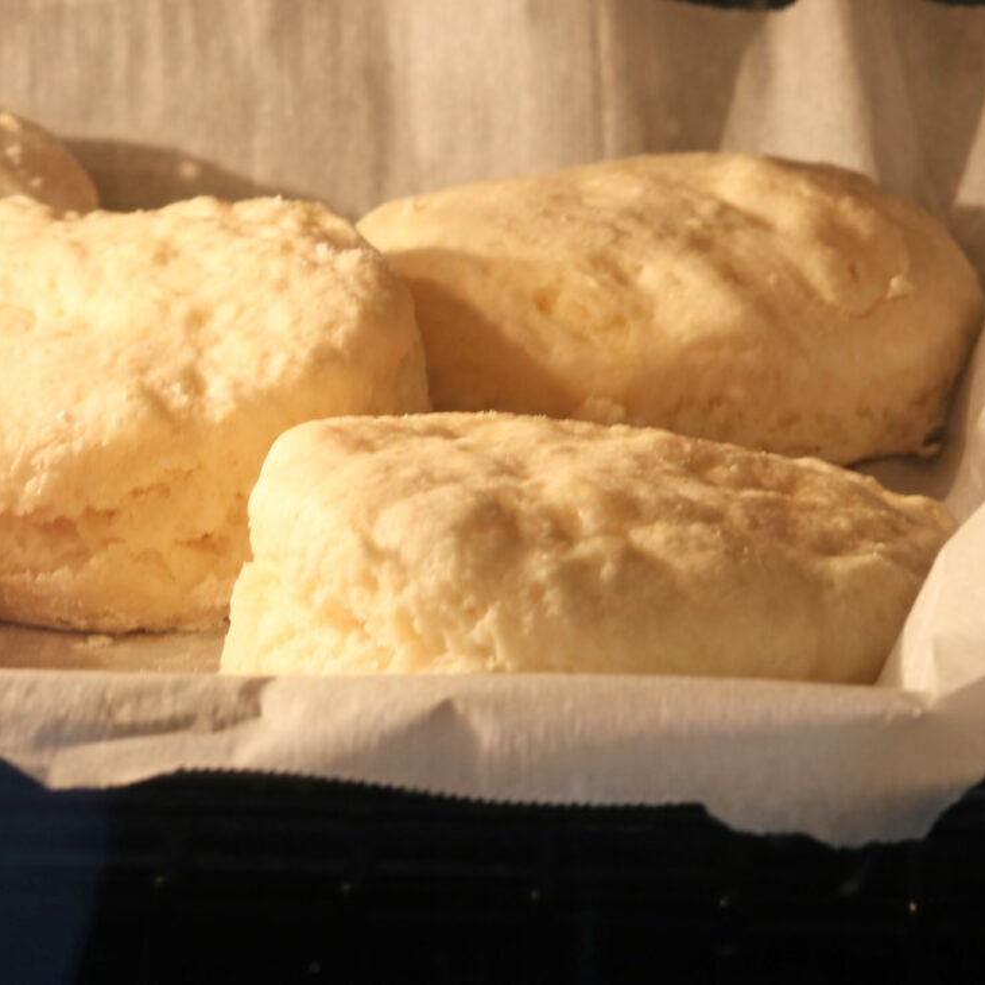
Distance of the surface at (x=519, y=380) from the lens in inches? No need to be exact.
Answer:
11
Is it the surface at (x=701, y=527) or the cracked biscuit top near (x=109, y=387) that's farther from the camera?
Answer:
cracked biscuit top near (x=109, y=387)
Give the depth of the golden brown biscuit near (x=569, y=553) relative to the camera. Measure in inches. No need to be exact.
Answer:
8
